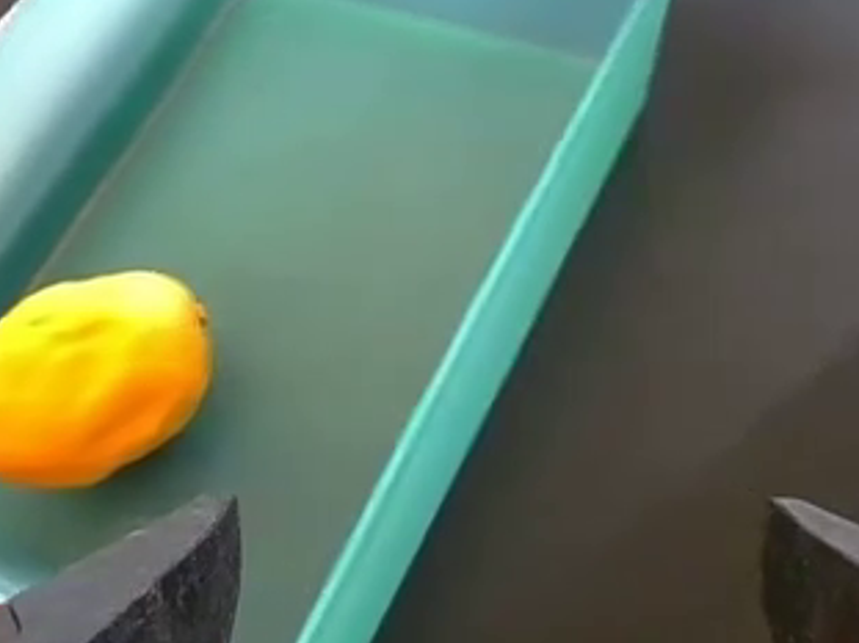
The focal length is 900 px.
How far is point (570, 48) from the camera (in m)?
0.304
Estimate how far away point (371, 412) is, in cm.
26.6
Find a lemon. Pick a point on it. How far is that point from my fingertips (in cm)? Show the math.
Where the fingertips would meet: at (508, 539), depth ~ 11.0 cm
Lemon: at (81, 376), depth ~ 23.2 cm
Ahead = object depth - fingertip depth = 23.2 - 11.0 = 12.2 cm
Right of the fingertips ~ -9.9 cm
Down from the fingertips ~ -2.1 cm
Distance = sqrt(ahead**2 + right**2 + down**2) = sqrt(12.2**2 + (-9.9)**2 + (-2.1)**2) = 15.9 cm
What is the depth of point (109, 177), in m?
0.322
